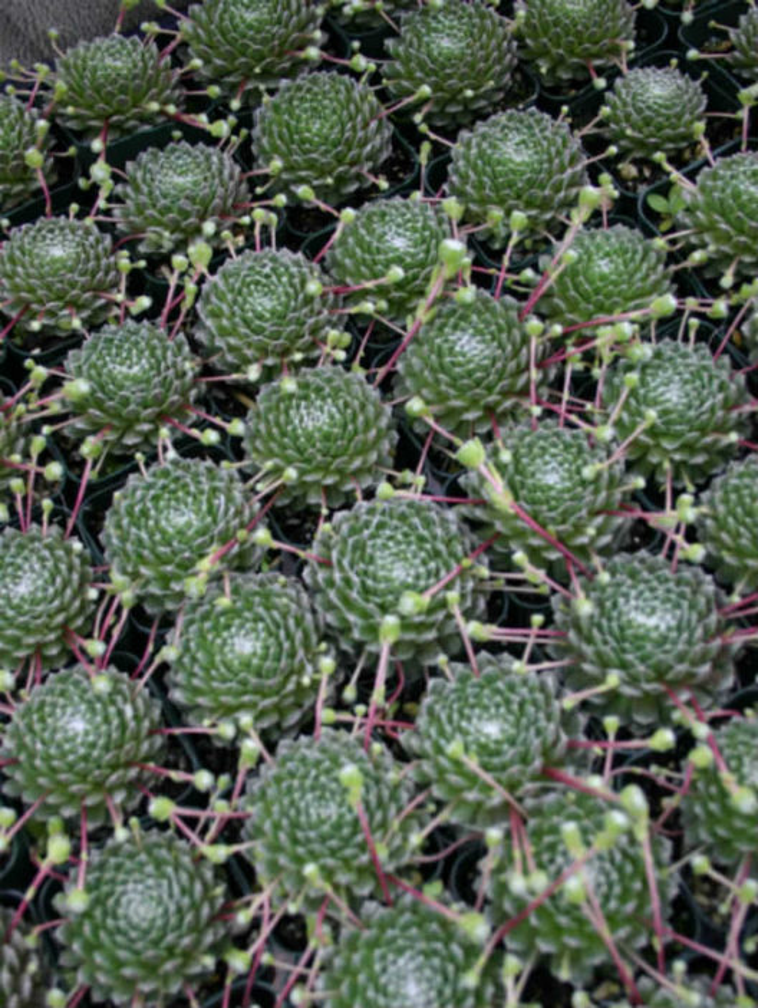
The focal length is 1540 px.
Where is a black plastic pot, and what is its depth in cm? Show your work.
Position in the image: (587, 91)
Opposite edges: (550, 114), (666, 23)
Size in pixels = sqrt((666 - 550)**2 + (114 - 23)**2) = 147 px
Real size ~ 8.2 cm
Depth = focal length * real size / size in pixels = 1540 * 8.2 / 147 = 85.9 cm
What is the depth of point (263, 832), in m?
0.636
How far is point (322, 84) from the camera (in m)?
0.813
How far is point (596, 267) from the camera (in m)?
0.742
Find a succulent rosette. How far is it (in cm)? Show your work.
Position in the image: (572, 896)
Opposite edges: (556, 972), (602, 799)
Size in pixels = sqrt((602 - 556)**2 + (972 - 799)**2) = 179 px
Real size ~ 7.1 cm
Depth = focal length * real size / size in pixels = 1540 * 7.1 / 179 = 61.1 cm
